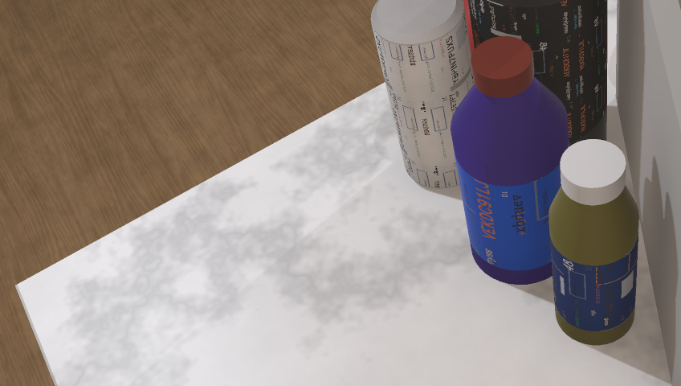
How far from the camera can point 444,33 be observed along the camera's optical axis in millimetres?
544

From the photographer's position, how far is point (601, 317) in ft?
1.738

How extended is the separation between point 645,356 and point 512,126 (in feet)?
0.502

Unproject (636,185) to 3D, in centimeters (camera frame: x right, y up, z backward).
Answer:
(17.8, 0.5, -59.7)

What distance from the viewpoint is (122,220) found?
1.745m

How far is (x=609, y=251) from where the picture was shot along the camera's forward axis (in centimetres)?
48.5

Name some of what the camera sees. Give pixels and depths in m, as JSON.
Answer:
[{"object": "bottle", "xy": [593, 244], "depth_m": 0.482}]

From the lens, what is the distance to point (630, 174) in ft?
2.037

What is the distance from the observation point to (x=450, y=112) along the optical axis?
588 millimetres

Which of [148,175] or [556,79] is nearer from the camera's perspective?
[556,79]

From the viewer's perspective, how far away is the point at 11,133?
1949 mm

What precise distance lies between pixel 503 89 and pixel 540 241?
111mm

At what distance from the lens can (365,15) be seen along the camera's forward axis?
195.7 cm

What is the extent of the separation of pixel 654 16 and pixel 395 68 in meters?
0.154

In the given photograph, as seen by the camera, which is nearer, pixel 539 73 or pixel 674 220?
pixel 674 220

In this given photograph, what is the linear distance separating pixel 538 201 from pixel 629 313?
8.0 cm

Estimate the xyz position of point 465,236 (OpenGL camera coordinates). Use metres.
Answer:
(0.077, -0.027, -0.617)

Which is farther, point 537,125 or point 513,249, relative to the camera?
point 513,249
